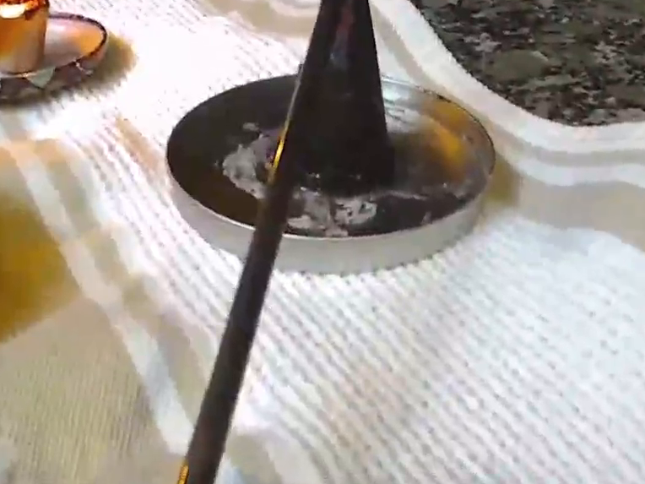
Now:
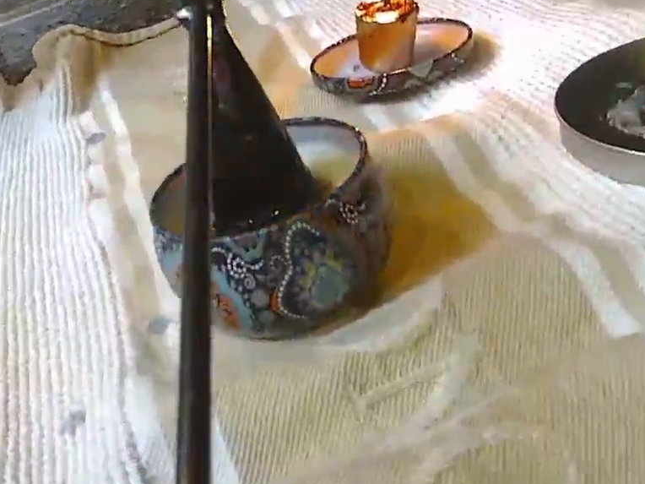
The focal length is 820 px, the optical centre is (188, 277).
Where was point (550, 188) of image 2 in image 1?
[142, 245]
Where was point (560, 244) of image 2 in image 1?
[128, 325]
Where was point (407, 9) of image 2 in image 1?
[35, 4]
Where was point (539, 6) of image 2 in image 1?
[189, 15]
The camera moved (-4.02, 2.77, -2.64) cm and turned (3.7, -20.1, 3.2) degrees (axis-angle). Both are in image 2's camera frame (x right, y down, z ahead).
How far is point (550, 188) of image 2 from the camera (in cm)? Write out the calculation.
Same point in image 1: (142, 245)
Lens distortion: too large to triangulate
Depth ≈ 21.9 cm
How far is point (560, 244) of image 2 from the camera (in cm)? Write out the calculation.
Same point in image 1: (128, 325)
Lens distortion: too large to triangulate
Depth ≈ 18.9 cm
